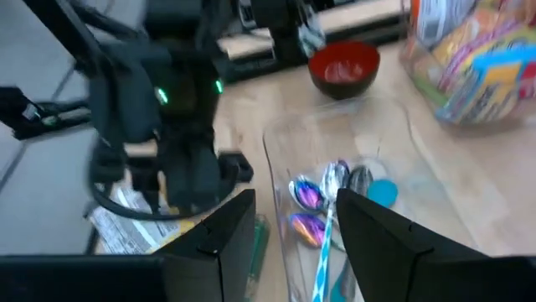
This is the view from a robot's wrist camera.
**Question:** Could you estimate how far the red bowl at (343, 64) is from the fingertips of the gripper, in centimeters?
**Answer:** 42.2 cm

